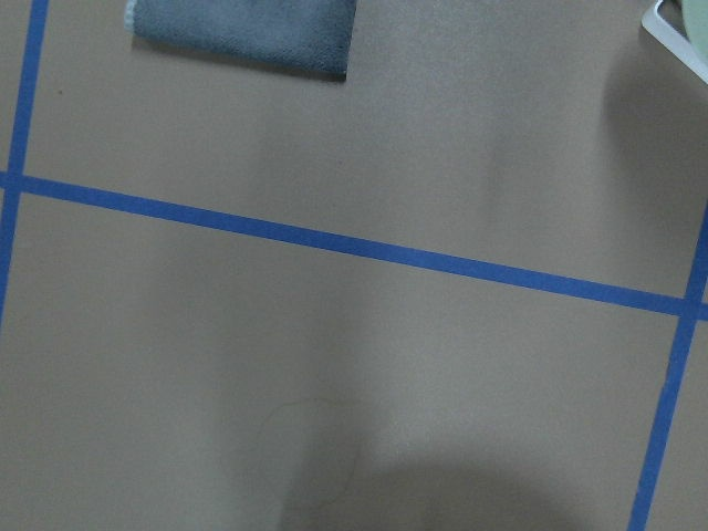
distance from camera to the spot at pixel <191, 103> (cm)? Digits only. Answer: 29.4
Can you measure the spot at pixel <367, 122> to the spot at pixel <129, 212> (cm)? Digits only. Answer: 14.9
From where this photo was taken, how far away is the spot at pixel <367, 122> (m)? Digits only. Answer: 0.289
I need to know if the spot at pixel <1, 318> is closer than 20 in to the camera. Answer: yes
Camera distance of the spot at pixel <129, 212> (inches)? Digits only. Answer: 11.9
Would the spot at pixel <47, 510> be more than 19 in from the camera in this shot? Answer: no
